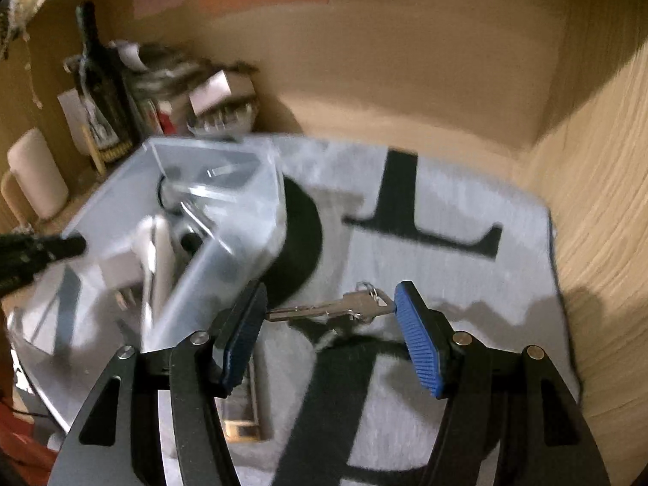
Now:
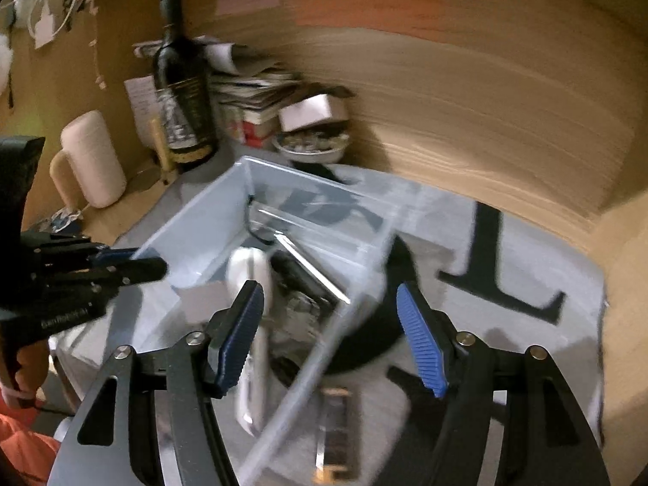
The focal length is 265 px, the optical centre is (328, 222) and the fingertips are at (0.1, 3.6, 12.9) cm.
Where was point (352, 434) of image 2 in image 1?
[255, 385]
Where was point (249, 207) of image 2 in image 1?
[162, 186]
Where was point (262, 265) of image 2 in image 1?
[163, 231]
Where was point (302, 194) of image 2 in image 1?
[208, 165]
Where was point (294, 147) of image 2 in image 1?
[203, 126]
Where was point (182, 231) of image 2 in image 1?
[100, 212]
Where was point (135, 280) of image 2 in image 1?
[59, 255]
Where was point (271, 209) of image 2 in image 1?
[181, 185]
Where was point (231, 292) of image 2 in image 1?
[140, 258]
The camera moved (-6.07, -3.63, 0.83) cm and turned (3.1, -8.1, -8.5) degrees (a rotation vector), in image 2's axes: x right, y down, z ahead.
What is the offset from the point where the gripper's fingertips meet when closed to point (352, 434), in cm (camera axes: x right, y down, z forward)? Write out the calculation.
Match in image 1: (255, 385)
Lens distortion: too large to triangulate
Depth by eye ≈ 14.4 cm
Right of the camera ≈ 1.7 cm
Down from the camera ≈ 15.1 cm
Offset = (right, down, depth) − fingertips = (1.7, 15.1, 14.4) − (0.1, 3.6, 12.9) = (1.6, 11.5, 1.5) cm
Is that point where the fingertips would close? no
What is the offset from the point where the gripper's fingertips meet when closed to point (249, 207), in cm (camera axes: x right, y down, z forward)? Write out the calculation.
Match in image 1: (162, 186)
Lens distortion: too large to triangulate
Depth by eye ≈ 28.4 cm
Right of the camera ≈ -8.7 cm
Down from the camera ≈ -1.6 cm
Offset = (right, down, depth) − fingertips = (-8.7, -1.6, 28.4) − (0.1, 3.6, 12.9) = (-8.8, -5.2, 15.5) cm
Is that point where the fingertips would close? no
